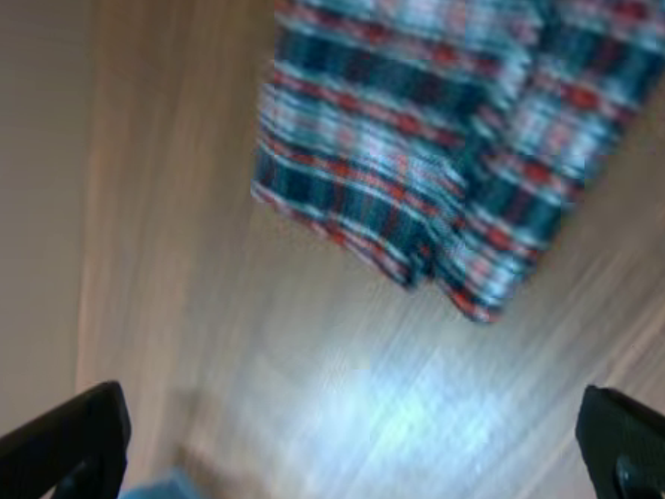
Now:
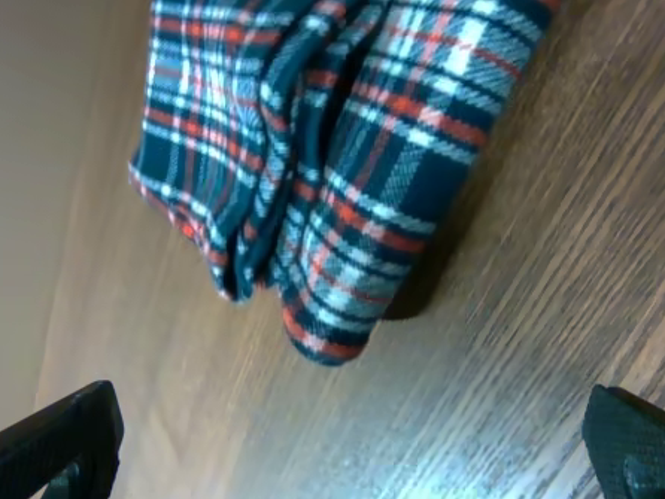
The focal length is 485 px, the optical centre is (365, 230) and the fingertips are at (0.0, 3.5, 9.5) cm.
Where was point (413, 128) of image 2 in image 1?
[548, 193]
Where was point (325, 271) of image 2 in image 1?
[484, 272]
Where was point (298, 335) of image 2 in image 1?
[470, 310]
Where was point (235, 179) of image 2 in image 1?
[404, 216]
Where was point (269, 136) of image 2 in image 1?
[447, 197]
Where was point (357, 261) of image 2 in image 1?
[507, 267]
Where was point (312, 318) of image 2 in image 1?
[475, 299]
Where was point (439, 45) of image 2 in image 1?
[563, 146]
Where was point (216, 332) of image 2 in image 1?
[330, 297]
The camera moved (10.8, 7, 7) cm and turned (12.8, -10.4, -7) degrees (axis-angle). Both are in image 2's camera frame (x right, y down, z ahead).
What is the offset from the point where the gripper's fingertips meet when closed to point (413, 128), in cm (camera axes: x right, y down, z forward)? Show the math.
In image 1: (548, 193)
Lens distortion: small
With the camera's turn undone = (548, 193) rotated by (-12.8, 10.4, 7) degrees = (657, 335)
Parallax in x = 657 − 413 = 244 px
Pixels from centre = 657 − 365 = 292 px
Depth = (focal length × move right − pixels from centre × move ahead) / parallax = (485 × 10.8 − 292 × 7) / 244 = (5238 − 2044) / 244 = 3194 / 244 = 13.1 cm
Right of the camera = (x − centre x) × depth / focal length = (413 − 365) × 13.1 / 485 = 1.3 cm
Down from the camera = (y − centre y) × depth / focal length = (128 − 230) × 13.1 / 485 = -2.8 cm
From the fingertips = (right, down, depth) − fingertips = (1.3, -2.8, 13.1) − (0.0, 3.5, 9.5) = (1.3, -6.3, 3.6) cm
Would the fingertips close on that exact spot? no
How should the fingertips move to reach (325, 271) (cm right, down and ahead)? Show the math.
In image 1: (484, 272)
Lens distortion: small
With the camera's turn undone = (484, 272) rotated by (-12.8, 10.4, 7) degrees = (578, 414)
Parallax in x = 578 − 325 = 253 px
Pixels from centre = 578 − 365 = 213 px
Depth = (focal length × move right − pixels from centre × move ahead) / parallax = (485 × 10.8 − 213 × 7) / 253 = (5238 − 1491) / 253 = 3747 / 253 = 14.8 cm
Right of the camera = (x − centre x) × depth / focal length = (325 − 365) × 14.8 / 485 = -1.2 cm
Down from the camera = (y − centre y) × depth / focal length = (271 − 230) × 14.8 / 485 = 1.3 cm
From the fingertips = (right, down, depth) − fingertips = (-1.2, 1.3, 14.8) − (0.0, 3.5, 9.5) = (-1.2, -2.2, 5.3) cm
Would the fingertips close on that exact spot? no
